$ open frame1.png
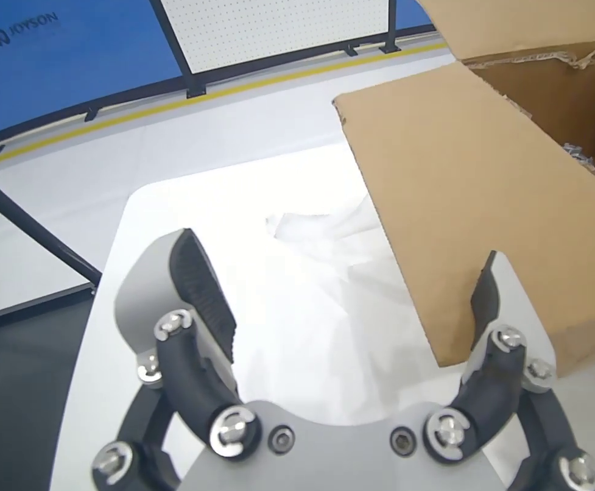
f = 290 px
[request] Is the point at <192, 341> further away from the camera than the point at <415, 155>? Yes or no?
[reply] No.
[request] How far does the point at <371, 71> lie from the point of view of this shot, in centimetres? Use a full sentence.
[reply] Measured from the camera, the point at <371, 71> is 188.1 cm away.
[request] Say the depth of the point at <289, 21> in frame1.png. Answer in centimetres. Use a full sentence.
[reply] The range from the camera to the point at <289, 21> in frame1.png is 186.4 cm.
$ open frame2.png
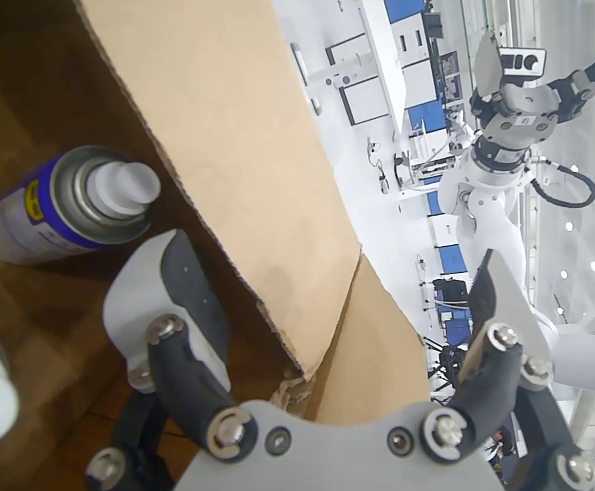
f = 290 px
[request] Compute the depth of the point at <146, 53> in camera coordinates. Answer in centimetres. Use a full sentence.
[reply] The range from the camera to the point at <146, 53> is 9.7 cm.
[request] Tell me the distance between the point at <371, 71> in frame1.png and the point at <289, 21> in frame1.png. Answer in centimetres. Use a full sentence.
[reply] The real-world distance between the point at <371, 71> in frame1.png and the point at <289, 21> in frame1.png is approximately 63.6 cm.
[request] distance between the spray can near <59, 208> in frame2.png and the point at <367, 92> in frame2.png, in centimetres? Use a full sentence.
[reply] The distance from the spray can near <59, 208> in frame2.png to the point at <367, 92> in frame2.png is 307.5 cm.
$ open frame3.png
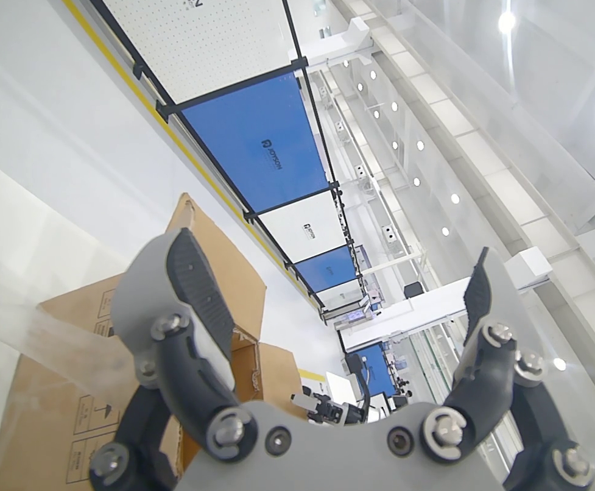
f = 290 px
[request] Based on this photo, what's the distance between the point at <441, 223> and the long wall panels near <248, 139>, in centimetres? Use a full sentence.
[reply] The distance separating the point at <441, 223> and the long wall panels near <248, 139> is roughly 584.6 cm.
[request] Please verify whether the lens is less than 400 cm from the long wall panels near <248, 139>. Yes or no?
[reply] Yes.
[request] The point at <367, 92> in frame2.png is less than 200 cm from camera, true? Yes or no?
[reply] No.
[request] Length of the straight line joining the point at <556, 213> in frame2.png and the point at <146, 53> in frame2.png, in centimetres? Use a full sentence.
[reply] The 3D distance between the point at <556, 213> in frame2.png and the point at <146, 53> in frame2.png comes to 754.3 cm.
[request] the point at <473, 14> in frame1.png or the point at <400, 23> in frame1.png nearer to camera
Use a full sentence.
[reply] The point at <473, 14> in frame1.png and the point at <400, 23> in frame1.png differ in depth, and the closer of them is the point at <473, 14> in frame1.png.
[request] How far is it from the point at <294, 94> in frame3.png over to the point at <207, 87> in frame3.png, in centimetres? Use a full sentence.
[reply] Going straight from the point at <294, 94> in frame3.png to the point at <207, 87> in frame3.png covers 65.9 cm.
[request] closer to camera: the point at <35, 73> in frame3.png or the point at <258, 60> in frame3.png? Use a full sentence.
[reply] Comparing the point at <35, 73> in frame3.png with the point at <258, 60> in frame3.png, the nearer to the camera is the point at <35, 73> in frame3.png.
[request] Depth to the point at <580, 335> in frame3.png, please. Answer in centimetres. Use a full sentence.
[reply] Measured from the camera, the point at <580, 335> in frame3.png is 416.4 cm away.
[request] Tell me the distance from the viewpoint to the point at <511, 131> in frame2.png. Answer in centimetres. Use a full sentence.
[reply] From the lens, the point at <511, 131> in frame2.png is about 27.8 cm away.
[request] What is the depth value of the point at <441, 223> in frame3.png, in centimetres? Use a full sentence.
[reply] The point at <441, 223> in frame3.png lies at roughly 684.8 cm from the camera.
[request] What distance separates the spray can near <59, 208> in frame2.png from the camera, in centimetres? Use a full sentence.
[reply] The depth at the spray can near <59, 208> in frame2.png is 11.3 cm.
